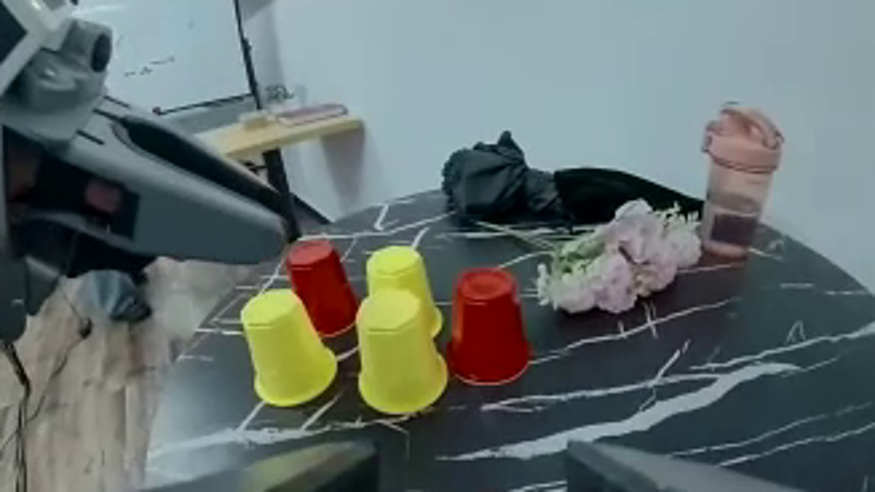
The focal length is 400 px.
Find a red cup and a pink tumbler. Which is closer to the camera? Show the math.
Red cup: at (488, 340), depth: about 31.0 cm
Pink tumbler: at (745, 145), depth: about 41.2 cm
Compare the depths: 31.0 < 41.2
Closer to the camera: red cup
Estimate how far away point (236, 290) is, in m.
0.463
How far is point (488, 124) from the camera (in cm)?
98.6
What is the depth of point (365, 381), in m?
0.301
